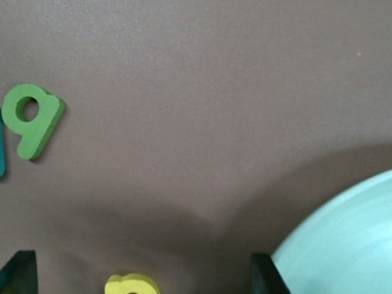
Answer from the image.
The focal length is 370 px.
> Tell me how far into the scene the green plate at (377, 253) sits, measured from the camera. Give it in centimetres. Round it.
18 centimetres
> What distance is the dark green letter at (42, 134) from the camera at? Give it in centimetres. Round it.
16 centimetres
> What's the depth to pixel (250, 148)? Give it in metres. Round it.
0.18 metres
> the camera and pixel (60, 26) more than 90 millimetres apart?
yes
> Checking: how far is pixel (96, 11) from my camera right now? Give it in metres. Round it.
0.17 metres
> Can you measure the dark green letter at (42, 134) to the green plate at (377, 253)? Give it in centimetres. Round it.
16 centimetres
